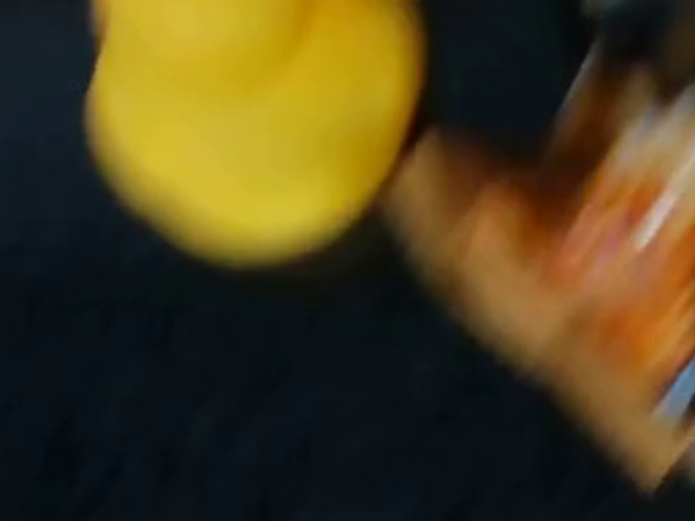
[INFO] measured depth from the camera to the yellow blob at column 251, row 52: 0.218 m
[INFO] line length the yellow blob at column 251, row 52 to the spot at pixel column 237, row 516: 0.070 m
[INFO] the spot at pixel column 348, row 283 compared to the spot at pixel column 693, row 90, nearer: The spot at pixel column 693, row 90
